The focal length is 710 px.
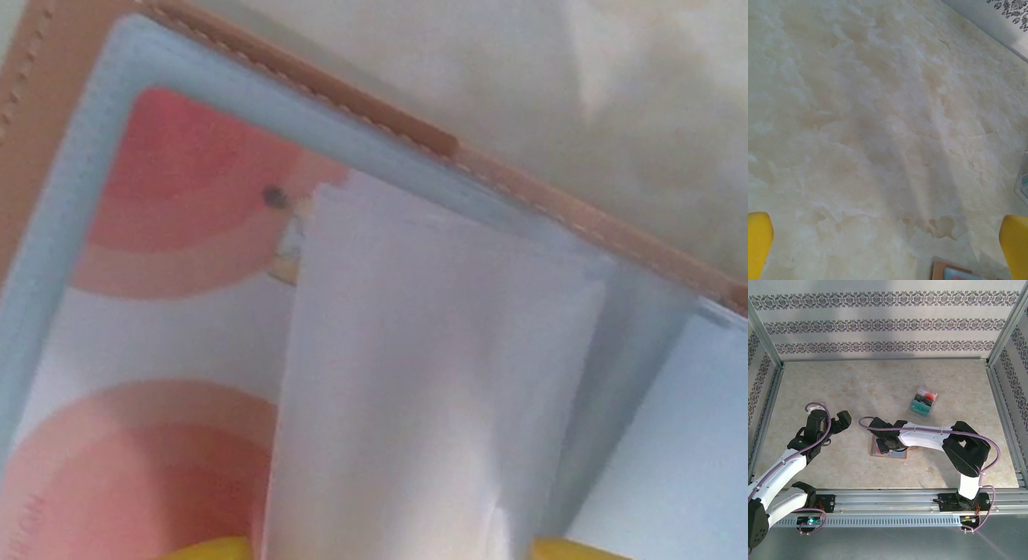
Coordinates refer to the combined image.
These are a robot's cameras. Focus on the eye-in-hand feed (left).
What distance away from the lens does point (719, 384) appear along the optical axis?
0.317 ft

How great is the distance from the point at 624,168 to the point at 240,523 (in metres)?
0.075

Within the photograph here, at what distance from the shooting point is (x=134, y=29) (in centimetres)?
10.0

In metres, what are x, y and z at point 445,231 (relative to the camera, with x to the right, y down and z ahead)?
(0.009, -0.006, 0.089)

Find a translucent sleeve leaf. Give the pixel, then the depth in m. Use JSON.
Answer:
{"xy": [423, 444], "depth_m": 0.089}

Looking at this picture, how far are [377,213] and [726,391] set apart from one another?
0.055 meters

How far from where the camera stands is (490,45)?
9.9cm

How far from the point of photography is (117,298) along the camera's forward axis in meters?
0.104

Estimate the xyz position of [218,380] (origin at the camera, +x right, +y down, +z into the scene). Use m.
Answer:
(-0.023, 0.015, 0.105)

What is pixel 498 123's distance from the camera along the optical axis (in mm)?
100

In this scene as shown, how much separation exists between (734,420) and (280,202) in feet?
0.232

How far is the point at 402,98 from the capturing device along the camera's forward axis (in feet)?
0.327

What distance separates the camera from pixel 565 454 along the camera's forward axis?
0.335 ft

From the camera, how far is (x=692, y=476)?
0.321ft

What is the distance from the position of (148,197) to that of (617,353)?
0.232 ft
